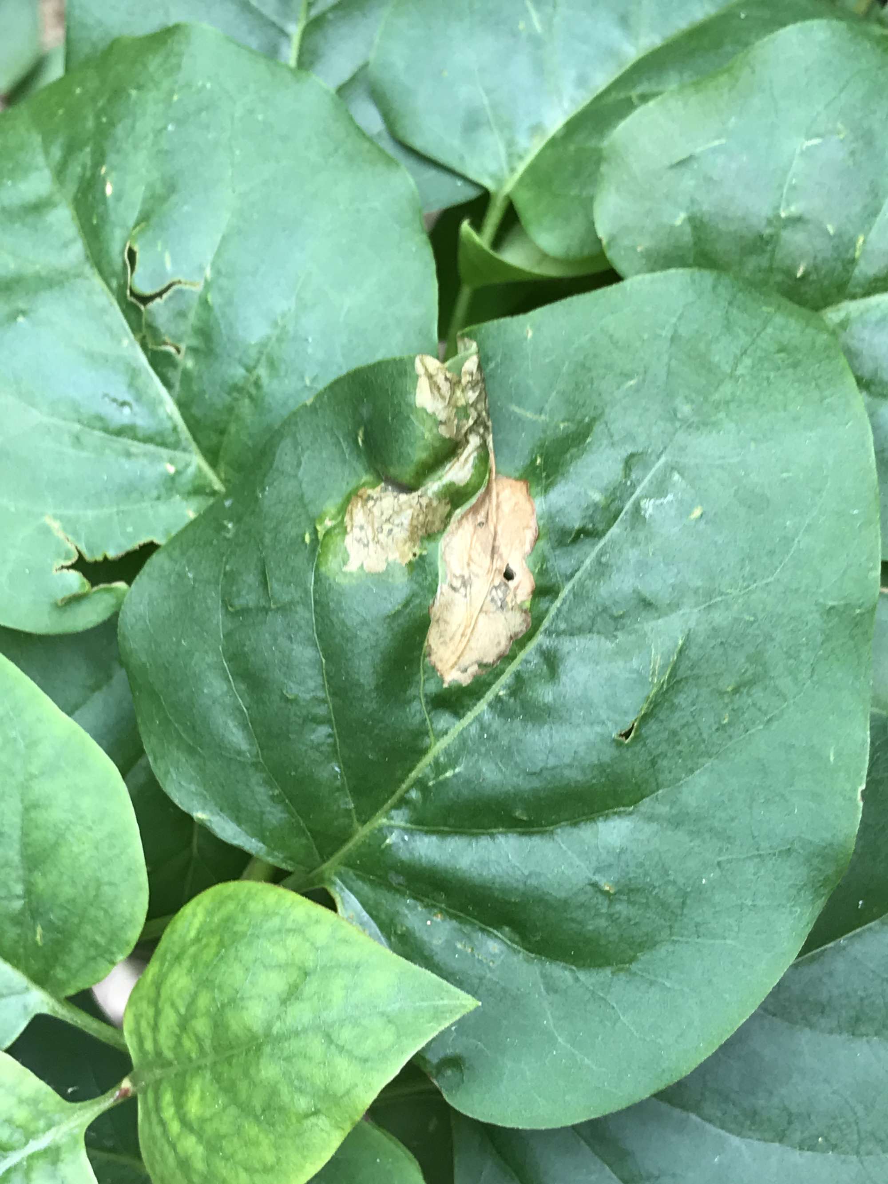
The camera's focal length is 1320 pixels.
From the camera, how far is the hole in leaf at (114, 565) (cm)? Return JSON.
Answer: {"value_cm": 14.1}
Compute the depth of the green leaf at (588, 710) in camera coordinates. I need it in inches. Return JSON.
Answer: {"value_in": 4.5}
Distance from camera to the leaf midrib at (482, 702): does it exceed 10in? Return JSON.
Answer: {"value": false}
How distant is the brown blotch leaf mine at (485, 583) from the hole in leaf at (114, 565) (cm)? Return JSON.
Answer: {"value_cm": 4.6}
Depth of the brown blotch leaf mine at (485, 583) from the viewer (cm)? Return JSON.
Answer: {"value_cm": 11.7}
